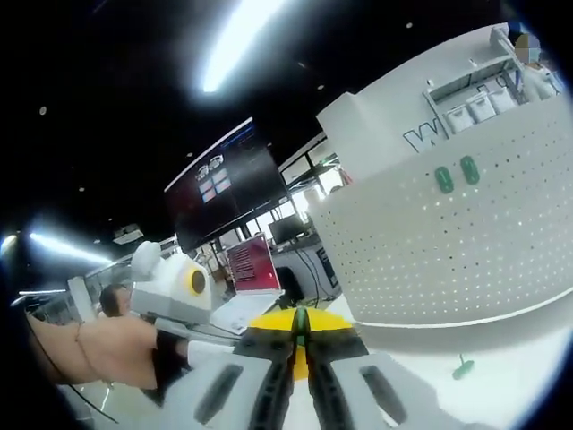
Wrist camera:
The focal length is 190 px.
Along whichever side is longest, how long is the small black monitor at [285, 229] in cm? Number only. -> 51.7
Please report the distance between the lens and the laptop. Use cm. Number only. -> 77.8
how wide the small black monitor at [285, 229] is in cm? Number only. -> 36.6
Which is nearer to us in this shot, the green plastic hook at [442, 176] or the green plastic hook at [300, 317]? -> green plastic hook at [300, 317]
